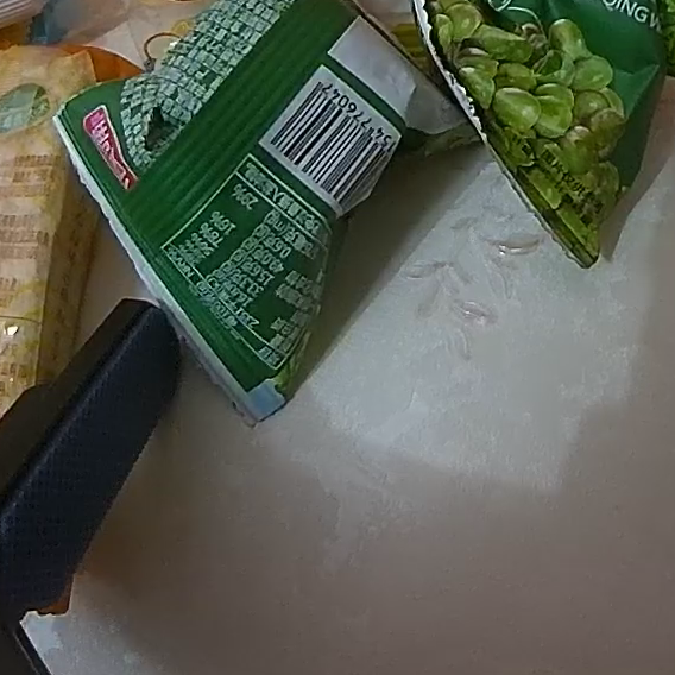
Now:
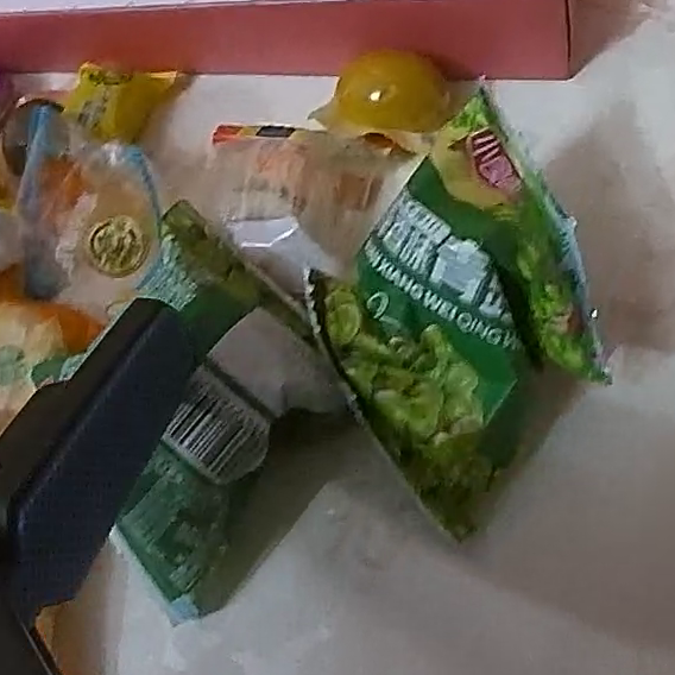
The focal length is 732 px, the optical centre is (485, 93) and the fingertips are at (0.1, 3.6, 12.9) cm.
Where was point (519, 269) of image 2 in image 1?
out of view
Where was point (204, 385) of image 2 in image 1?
[326, 90]
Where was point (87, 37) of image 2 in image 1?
out of view
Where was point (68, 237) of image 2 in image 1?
out of view
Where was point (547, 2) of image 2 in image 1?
out of view
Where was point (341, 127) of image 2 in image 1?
out of view
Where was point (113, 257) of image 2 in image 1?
out of view
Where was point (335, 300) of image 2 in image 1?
[445, 2]
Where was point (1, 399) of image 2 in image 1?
[14, 144]
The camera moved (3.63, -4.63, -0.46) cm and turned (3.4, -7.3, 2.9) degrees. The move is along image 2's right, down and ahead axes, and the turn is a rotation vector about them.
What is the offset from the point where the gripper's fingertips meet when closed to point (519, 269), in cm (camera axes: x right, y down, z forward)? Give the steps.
Same point in image 1: out of view, so can't triangulate
Depth by eye ≈ 11.5 cm
Right of the camera = (x - centre x) × depth / focal length = (519 - 485) × 11.5 / 732 = 0.5 cm
Down from the camera = (y - centre y) × depth / focal length = (269 - 93) × 11.5 / 732 = 2.8 cm
Offset = (right, down, depth) - fingertips = (0.5, 2.8, 11.5) - (0.1, 3.6, 12.9) = (0.4, -0.8, -1.4) cm
Is that point where the fingertips would close? maybe
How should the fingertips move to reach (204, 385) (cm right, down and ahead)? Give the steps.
Same point in image 1: (326, 90)
Lens distortion: too large to triangulate
Depth by eye ≈ 11.0 cm
Right of the camera ≈ -4.7 cm
Down from the camera ≈ 4.9 cm
Offset = (right, down, depth) - fingertips = (-4.7, 4.9, 11.0) - (0.1, 3.6, 12.9) = (-4.8, 1.3, -1.9) cm
Is that point where the fingertips would close? maybe
